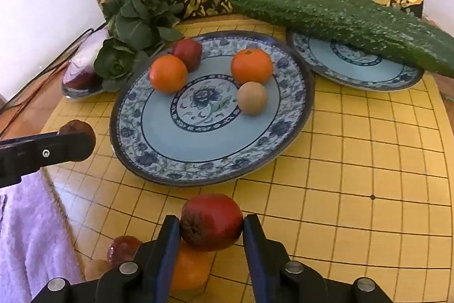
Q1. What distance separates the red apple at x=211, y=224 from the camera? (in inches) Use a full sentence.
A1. The z-distance from the camera to the red apple at x=211, y=224 is 4.3 inches.

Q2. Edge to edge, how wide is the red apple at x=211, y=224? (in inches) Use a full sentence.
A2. Side to side, the width of the red apple at x=211, y=224 is about 1.2 inches.

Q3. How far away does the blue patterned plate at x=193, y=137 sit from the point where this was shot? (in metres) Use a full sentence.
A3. The depth of the blue patterned plate at x=193, y=137 is 0.189 metres.

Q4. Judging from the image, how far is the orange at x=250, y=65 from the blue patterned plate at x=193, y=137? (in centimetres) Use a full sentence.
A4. distance from the orange at x=250, y=65 to the blue patterned plate at x=193, y=137 is roughly 7.3 centimetres

